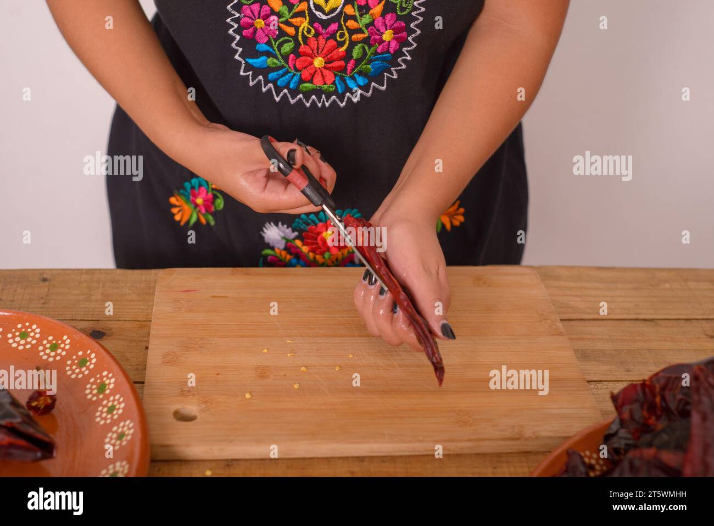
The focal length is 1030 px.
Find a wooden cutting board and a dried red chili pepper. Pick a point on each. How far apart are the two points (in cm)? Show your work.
Wooden cutting board: pixel (340, 352), depth ≈ 91.2 cm
Dried red chili pepper: pixel (401, 299), depth ≈ 88.4 cm
Difference across the image ≈ 7.2 cm
Depth difference = 91.2 - 88.4 = 2.8 cm
Total distance = √(difference across the image² + depth difference²) = √(7.2² + 2.8²) = 7.7 cm
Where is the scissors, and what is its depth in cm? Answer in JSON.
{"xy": [312, 194], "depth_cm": 91.9}
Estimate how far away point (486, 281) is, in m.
1.01
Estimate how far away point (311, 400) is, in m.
0.87
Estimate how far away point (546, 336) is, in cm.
94.7
